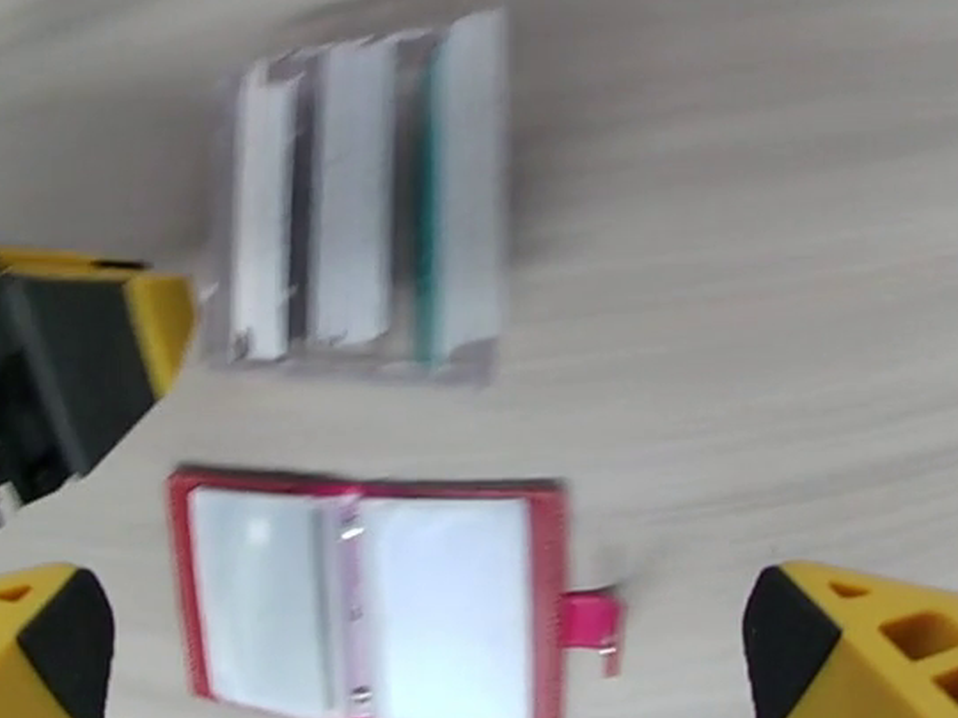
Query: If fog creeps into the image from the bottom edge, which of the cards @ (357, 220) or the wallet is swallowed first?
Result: The wallet.
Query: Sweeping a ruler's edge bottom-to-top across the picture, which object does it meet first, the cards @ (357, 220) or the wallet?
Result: The wallet.
